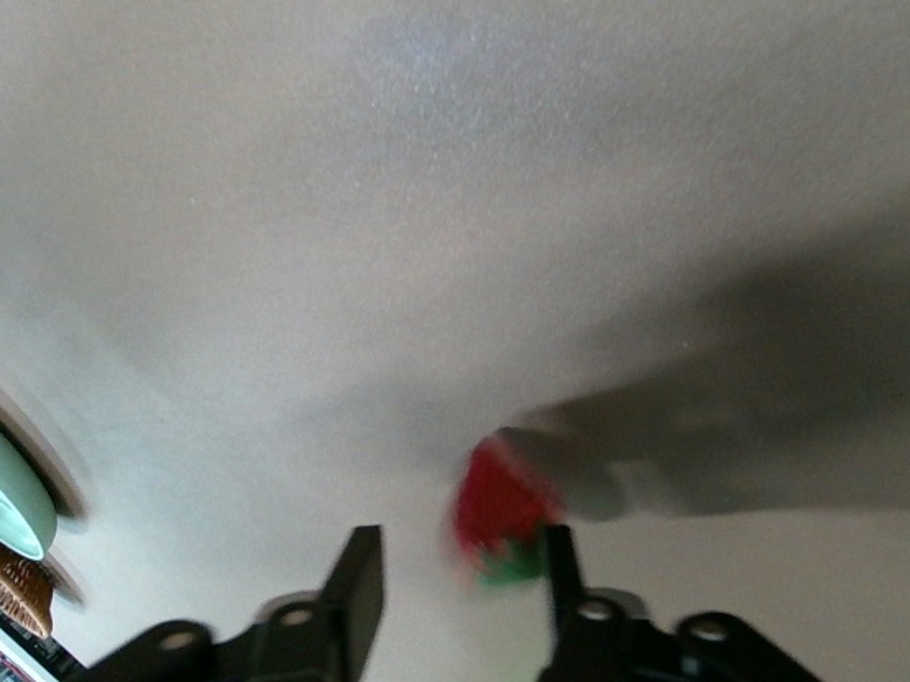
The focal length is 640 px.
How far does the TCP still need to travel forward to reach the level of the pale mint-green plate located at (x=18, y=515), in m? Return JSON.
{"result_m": 0.265}
